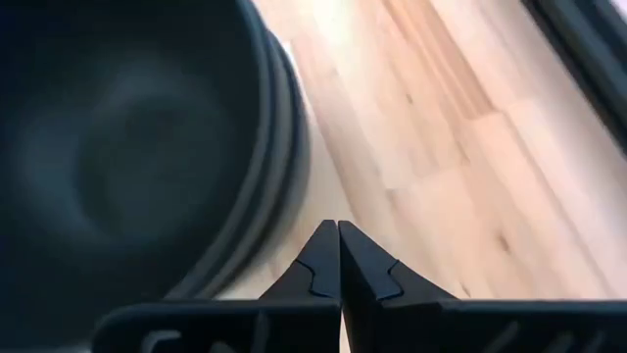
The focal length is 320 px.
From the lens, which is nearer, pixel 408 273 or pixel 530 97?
pixel 408 273

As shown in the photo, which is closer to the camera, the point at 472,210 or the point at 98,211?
the point at 472,210

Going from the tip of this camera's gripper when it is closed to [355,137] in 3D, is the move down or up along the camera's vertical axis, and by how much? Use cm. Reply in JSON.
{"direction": "up", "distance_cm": 4.4}

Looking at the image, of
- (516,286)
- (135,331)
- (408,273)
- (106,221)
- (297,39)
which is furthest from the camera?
(297,39)

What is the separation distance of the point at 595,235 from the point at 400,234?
89 millimetres

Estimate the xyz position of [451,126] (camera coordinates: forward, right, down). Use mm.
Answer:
(181, 80, -30)

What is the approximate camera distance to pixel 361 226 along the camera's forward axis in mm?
182

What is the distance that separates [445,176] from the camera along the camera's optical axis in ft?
0.575

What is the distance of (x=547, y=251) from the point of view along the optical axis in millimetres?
153

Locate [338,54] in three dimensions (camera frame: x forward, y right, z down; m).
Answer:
(0.213, 0.018, -0.083)

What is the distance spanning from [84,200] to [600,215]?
29.0 cm

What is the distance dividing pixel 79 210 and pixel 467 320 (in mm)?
237

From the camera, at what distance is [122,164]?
0.208 metres

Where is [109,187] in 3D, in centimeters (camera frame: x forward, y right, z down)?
(20.7, -13.2, 0.6)

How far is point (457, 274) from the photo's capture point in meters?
0.162

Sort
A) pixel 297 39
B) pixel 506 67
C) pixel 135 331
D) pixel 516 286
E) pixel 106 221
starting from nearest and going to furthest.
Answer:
pixel 135 331 < pixel 516 286 < pixel 506 67 < pixel 106 221 < pixel 297 39

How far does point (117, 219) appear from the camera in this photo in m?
0.204

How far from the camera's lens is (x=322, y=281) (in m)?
0.065

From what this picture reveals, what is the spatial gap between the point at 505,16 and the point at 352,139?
0.115 meters

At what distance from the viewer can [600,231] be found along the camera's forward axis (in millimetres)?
149

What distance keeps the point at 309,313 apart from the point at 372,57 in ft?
0.649

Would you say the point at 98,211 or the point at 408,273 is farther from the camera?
the point at 98,211

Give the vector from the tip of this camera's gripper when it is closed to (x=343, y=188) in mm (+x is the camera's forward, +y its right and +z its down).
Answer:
(81, 9, -13)

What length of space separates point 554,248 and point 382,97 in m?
0.120

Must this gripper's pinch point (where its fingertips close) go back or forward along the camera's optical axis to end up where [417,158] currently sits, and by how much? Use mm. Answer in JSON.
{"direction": "forward", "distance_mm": 73}

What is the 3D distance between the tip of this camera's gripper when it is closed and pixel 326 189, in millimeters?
85

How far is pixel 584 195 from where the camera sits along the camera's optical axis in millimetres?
154
